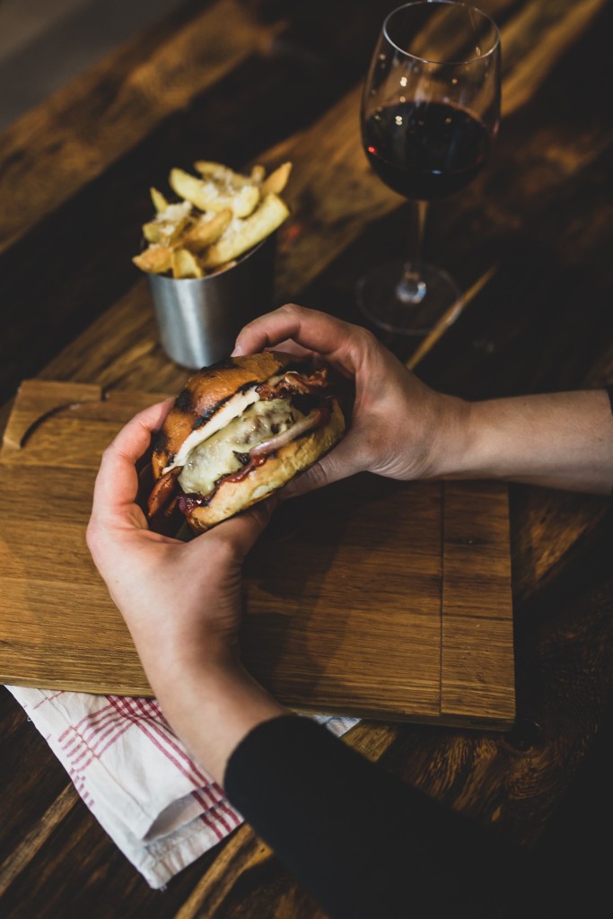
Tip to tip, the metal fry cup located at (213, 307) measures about ninety-four millimetres.
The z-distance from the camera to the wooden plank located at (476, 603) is seven hundred sixteen millimetres.
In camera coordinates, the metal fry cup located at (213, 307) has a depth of seven hundred ninety millimetres.
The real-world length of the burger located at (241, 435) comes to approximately one hundred twenty-three millimetres.
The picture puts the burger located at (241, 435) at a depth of six hundred forty-eight millimetres.
